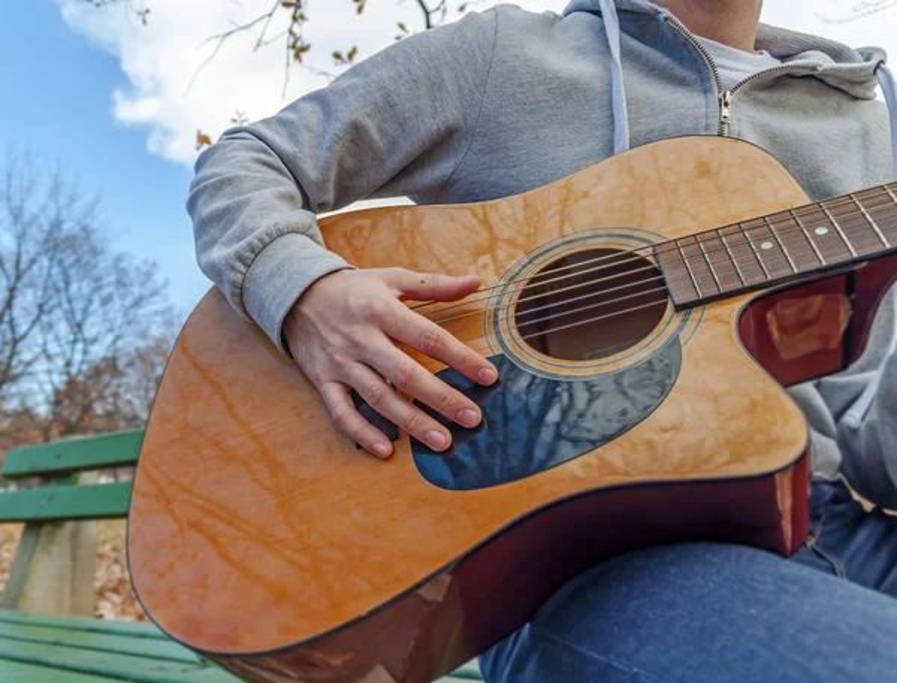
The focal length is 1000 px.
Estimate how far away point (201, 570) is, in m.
0.551
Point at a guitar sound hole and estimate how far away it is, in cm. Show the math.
Location: (591, 305)
Edges: (516, 325), (664, 286)
Size in pixels = √((664 - 516)² + (325 - 286)²) = 153 px
Actual size ≈ 10.0 cm
Distance = focal length × actual size / size in pixels = 1000 × 10.0 / 153 = 65.4 cm
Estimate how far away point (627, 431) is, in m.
0.533
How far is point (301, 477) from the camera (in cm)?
57.5
